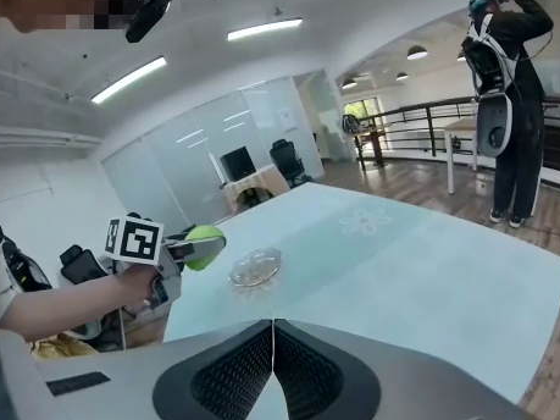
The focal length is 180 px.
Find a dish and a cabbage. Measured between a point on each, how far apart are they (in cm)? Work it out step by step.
Dish: at (255, 269), depth: about 51.2 cm
Cabbage: at (203, 261), depth: about 33.1 cm
Offset across the image: about 9.5 cm
Depth offset = 51.2 - 33.1 = 18.1 cm
Straight-line distance = sqrt(offset across the image^2 + depth offset^2) = sqrt(9.5^2 + 18.1^2) = 20.4 cm
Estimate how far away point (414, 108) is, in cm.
248.8
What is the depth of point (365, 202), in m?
0.646
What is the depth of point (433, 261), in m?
0.307
